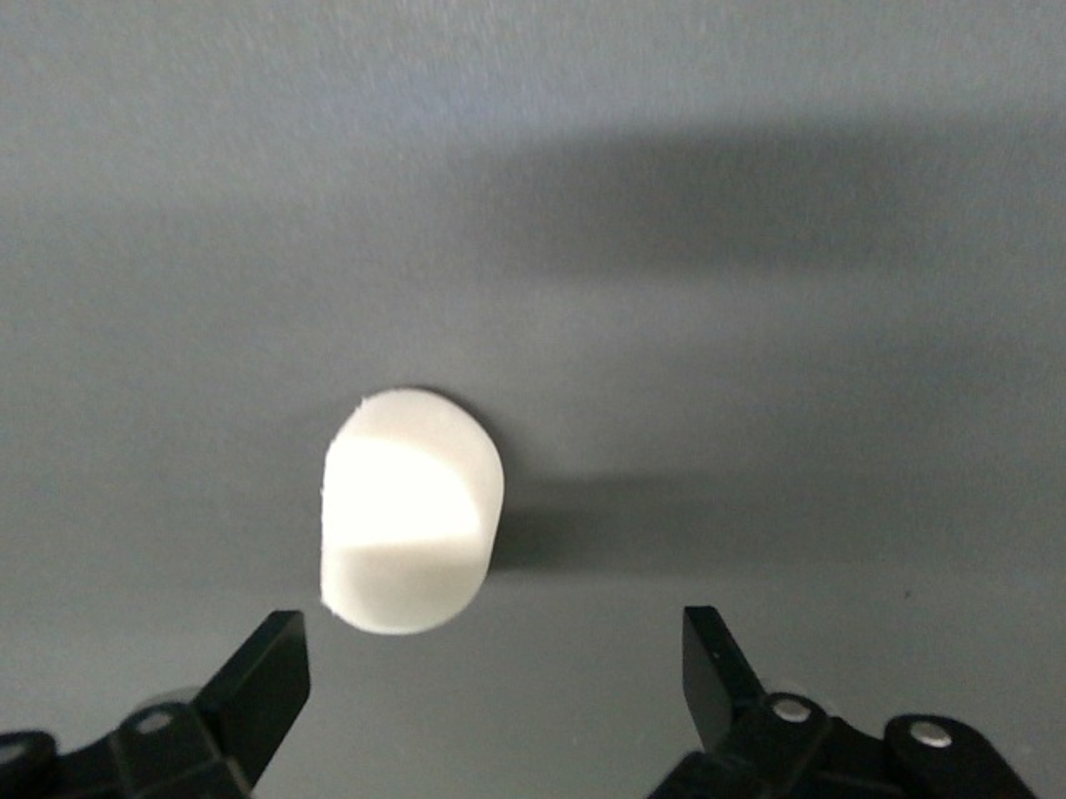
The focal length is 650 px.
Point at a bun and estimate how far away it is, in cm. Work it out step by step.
Location: (413, 510)
Opposite edges: (409, 633), (415, 390)
Size in the image = √((415 - 409)² + (633 - 390)²) = 243 px
Physical size ≈ 6.3 cm
Distance = focal length × physical size / size in the image = 650 × 6.3 / 243 = 16.9 cm
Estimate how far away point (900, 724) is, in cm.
10.0
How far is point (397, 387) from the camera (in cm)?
17.8
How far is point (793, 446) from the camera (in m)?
0.174
